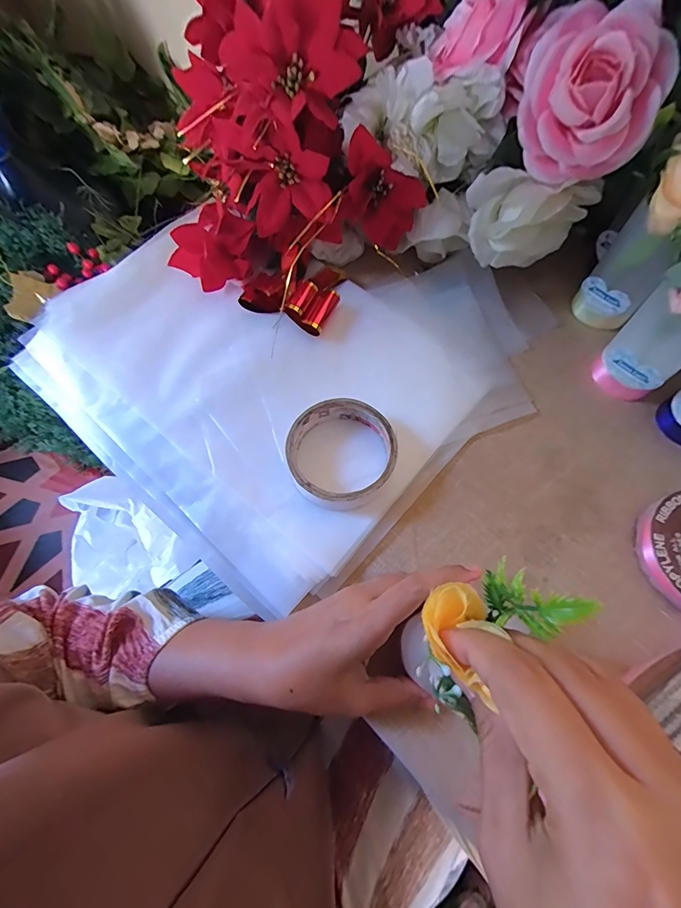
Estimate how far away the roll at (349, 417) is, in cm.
31.1
